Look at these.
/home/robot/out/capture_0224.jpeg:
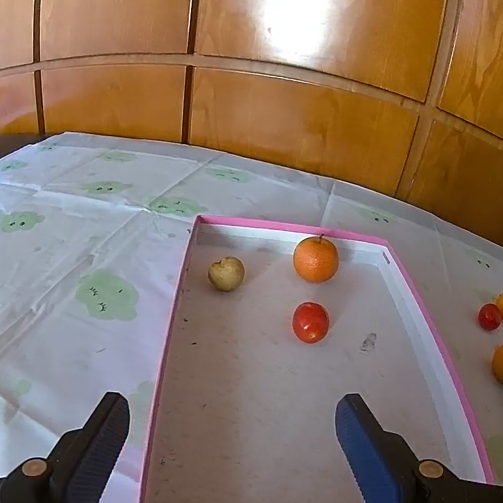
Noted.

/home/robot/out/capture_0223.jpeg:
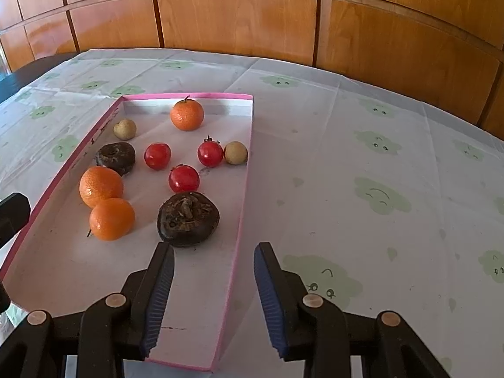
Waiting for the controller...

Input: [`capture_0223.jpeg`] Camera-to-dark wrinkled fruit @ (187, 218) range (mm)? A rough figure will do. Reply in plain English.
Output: Maybe 201 mm.
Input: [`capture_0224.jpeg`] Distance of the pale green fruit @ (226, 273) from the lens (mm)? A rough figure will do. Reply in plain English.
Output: Depth: 257 mm.
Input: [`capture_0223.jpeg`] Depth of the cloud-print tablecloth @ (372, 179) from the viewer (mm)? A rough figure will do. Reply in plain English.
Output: I'd say 258 mm.
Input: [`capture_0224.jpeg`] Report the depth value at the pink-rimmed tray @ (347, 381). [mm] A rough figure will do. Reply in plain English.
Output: About 219 mm from the camera.
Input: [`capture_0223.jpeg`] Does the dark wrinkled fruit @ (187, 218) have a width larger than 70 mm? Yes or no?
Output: No.
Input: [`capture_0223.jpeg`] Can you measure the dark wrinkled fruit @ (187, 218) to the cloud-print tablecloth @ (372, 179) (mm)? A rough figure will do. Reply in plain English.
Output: Roughly 205 mm.
